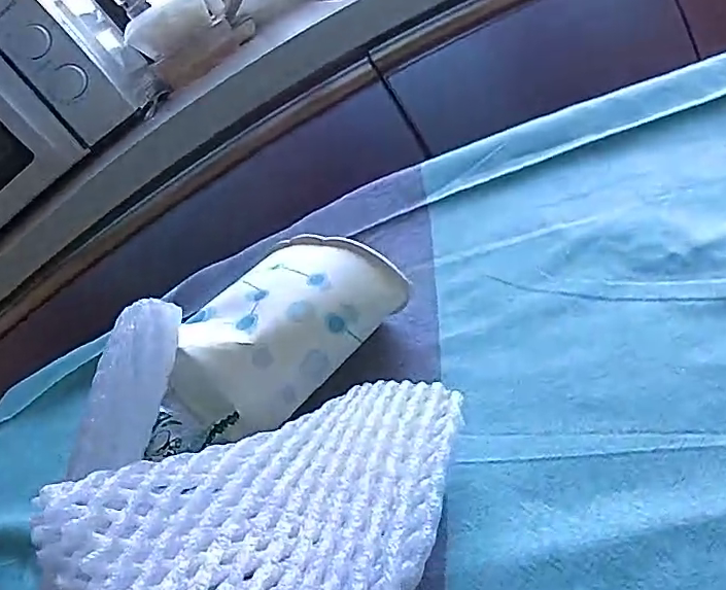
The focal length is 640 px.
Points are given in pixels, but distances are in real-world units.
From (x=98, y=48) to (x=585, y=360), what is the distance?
77.5 cm

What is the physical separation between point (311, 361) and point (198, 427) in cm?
4.6

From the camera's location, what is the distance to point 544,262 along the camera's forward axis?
234mm

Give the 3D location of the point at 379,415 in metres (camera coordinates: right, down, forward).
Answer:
(0.005, 0.033, 0.172)

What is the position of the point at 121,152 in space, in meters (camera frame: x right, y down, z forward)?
(-0.224, -0.146, 0.573)

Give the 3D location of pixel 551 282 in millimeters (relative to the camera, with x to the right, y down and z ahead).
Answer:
(68, -7, 222)

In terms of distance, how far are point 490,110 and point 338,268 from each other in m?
0.43

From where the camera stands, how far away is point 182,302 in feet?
1.23

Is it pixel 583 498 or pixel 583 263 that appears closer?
pixel 583 498

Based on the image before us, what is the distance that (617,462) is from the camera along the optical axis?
151 mm

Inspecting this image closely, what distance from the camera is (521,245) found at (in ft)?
0.82

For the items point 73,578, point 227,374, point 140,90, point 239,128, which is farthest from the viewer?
point 140,90

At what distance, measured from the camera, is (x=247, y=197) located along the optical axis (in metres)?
0.61

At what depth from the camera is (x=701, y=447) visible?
14.1cm

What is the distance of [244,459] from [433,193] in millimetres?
194

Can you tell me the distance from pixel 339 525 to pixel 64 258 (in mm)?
568

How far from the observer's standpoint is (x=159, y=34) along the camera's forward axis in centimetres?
80.7

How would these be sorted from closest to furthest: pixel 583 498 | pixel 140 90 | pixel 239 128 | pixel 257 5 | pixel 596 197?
pixel 583 498, pixel 596 197, pixel 239 128, pixel 140 90, pixel 257 5

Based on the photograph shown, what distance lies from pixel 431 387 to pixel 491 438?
0.02 metres

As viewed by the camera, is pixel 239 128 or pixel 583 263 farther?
pixel 239 128

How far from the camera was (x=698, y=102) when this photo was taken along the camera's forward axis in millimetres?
261

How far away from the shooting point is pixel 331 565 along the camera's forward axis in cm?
12.7

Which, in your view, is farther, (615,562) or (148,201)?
(148,201)
